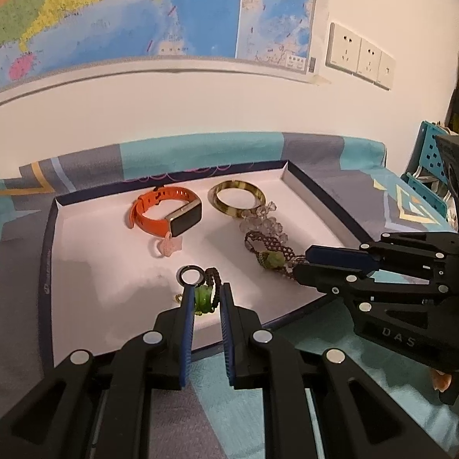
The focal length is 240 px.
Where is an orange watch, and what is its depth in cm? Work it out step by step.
Location: (183, 219)
Edge pixels: (129, 211), (201, 213)
Size in pixels = sqrt((201 - 129)^2 + (213 - 211)^2) = 72 px
Actual size ≈ 7.0 cm
Depth = focal length * actual size / size in pixels = 240 * 7.0 / 72 = 23.3 cm
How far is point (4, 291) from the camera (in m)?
0.16
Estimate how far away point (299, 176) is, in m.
0.29
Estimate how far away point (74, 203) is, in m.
0.23
